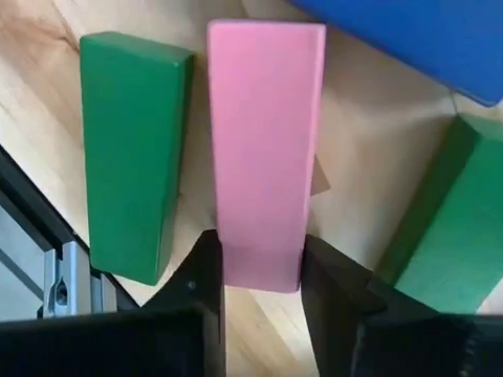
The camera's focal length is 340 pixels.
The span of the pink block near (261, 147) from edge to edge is 25 mm.
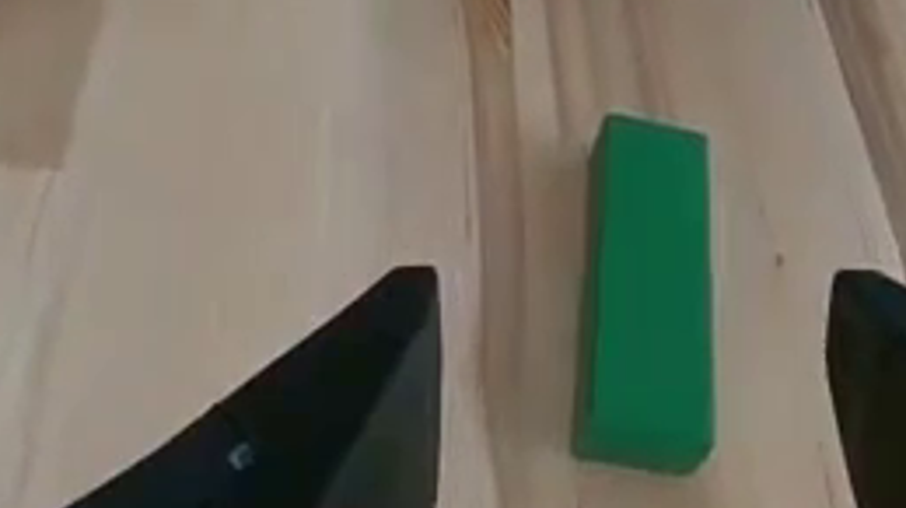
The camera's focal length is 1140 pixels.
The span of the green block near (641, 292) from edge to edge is 25 mm.
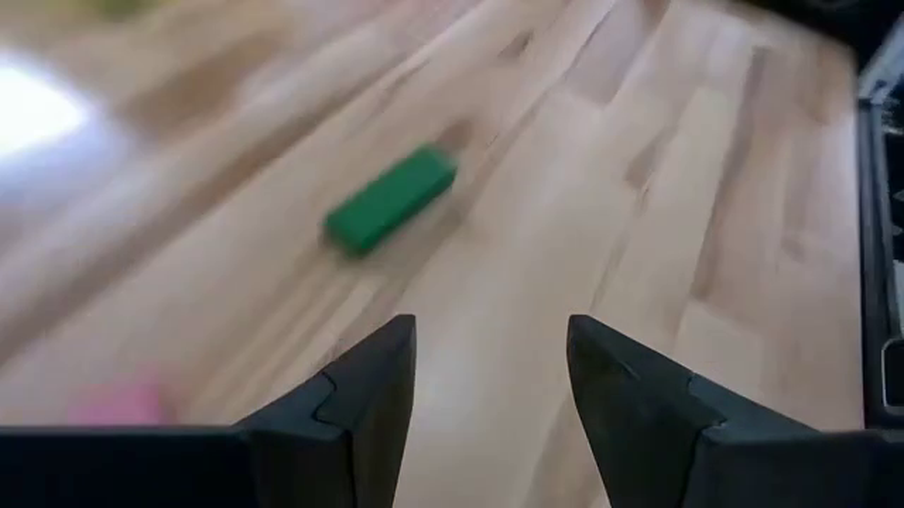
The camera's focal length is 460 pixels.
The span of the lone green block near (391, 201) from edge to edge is 26 mm.
